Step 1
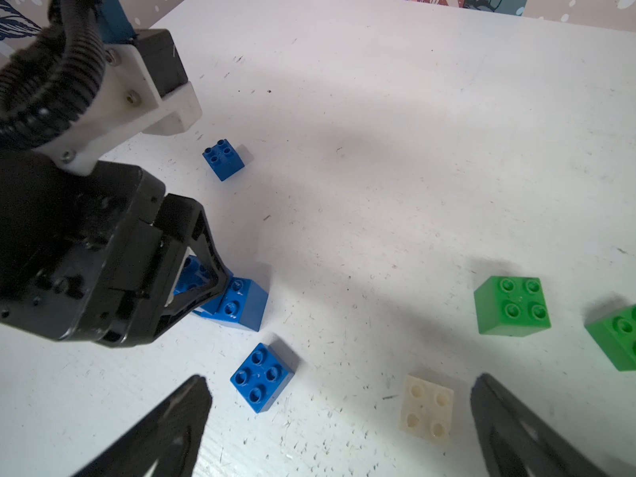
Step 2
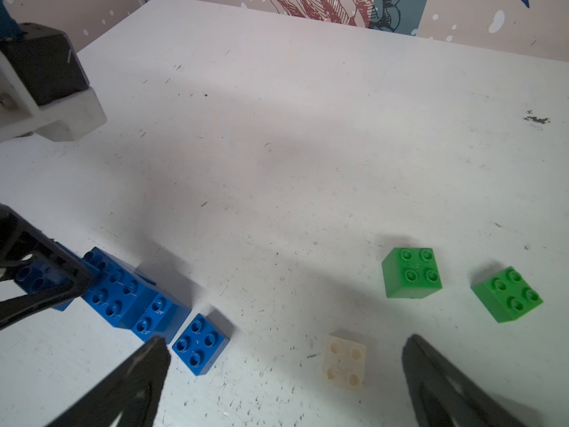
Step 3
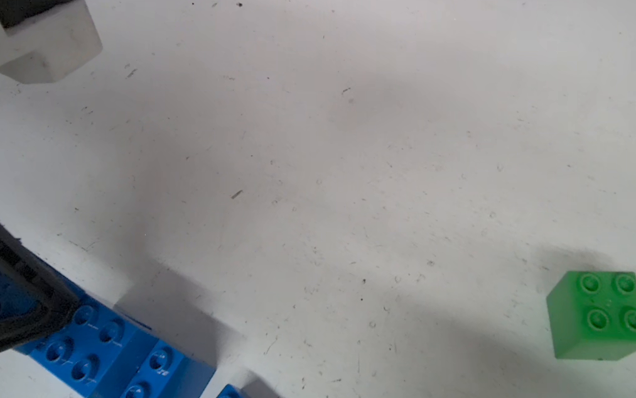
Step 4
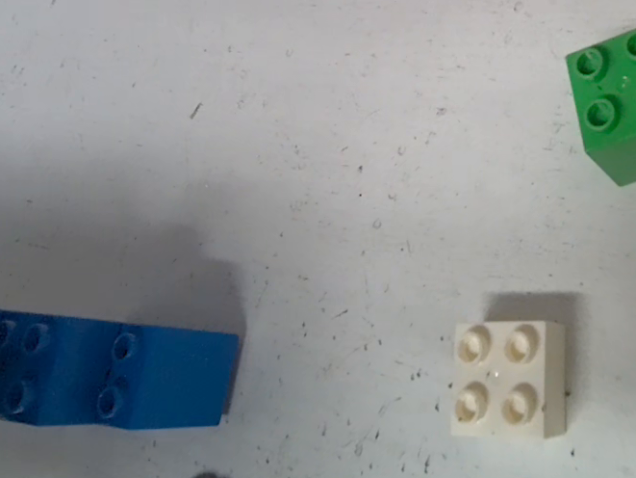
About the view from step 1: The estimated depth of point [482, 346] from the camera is 8 in.
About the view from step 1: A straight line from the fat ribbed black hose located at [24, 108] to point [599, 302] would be 13 in long.
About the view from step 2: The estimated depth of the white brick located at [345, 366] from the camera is 7 in.
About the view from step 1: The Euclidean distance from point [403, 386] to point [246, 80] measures 16 in.
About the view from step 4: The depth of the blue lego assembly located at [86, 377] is 11 in.
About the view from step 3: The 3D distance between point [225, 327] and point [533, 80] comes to 11 in.
